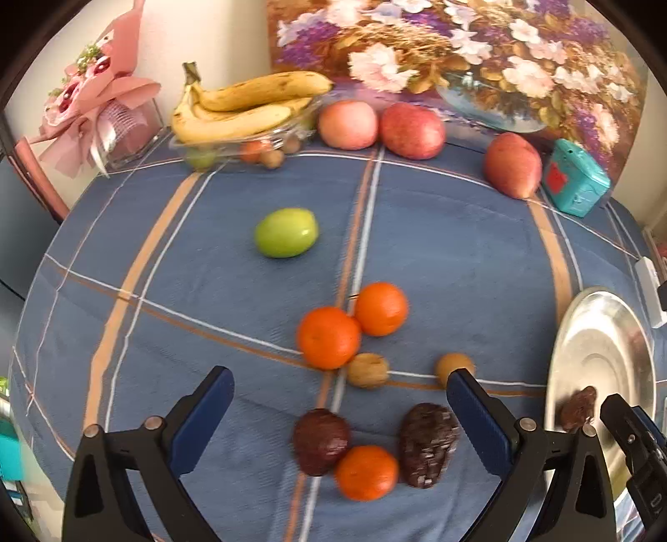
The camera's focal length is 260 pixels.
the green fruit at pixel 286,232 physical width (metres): 0.052
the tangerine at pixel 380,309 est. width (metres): 0.035
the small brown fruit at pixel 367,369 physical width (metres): 0.025
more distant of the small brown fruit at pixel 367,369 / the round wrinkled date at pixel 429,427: small brown fruit
